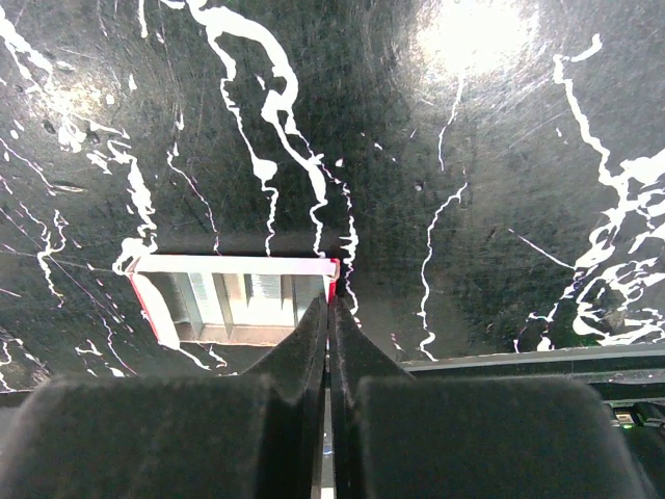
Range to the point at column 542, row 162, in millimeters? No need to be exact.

Roughly 115mm.

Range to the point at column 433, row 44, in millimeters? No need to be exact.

Roughly 95mm.

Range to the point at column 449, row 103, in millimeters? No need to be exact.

Roughly 104mm.

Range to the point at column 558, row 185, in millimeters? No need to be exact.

Roughly 120mm.

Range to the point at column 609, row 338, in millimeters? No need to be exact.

Roughly 166mm.

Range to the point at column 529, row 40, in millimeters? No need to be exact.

Roughly 94mm.

